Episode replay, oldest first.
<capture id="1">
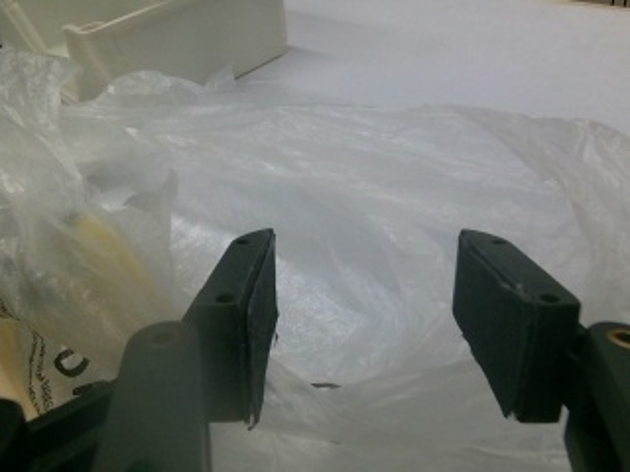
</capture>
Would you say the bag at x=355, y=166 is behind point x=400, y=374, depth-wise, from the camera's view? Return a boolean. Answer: True
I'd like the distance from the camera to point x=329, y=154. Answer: 281 mm.
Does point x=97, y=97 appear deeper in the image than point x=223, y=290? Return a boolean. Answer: True
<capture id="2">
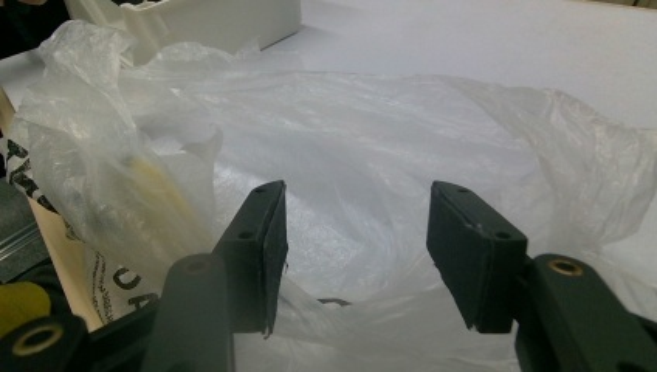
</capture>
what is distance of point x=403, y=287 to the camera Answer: 170 mm.
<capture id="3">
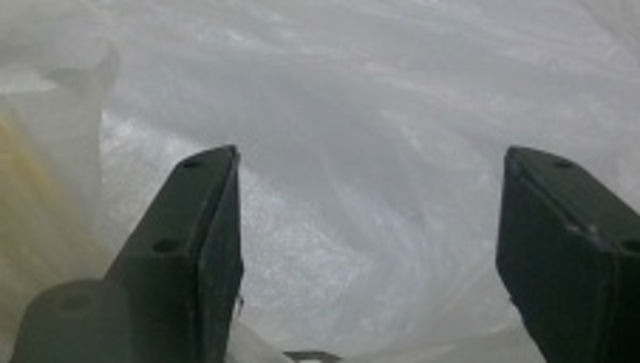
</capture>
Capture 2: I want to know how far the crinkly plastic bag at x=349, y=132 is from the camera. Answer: 250 mm.
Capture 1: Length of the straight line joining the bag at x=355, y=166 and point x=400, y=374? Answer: 141 mm.
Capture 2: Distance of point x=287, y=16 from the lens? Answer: 370 mm.
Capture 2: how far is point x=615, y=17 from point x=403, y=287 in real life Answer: 361 mm.
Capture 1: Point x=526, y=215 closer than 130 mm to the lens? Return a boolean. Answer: False
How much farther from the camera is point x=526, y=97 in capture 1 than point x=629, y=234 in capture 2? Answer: 120 mm.
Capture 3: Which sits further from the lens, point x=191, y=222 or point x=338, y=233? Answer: Point x=338, y=233.
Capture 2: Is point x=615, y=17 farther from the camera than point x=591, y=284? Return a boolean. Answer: True
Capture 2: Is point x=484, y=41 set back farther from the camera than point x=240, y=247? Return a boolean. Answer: True
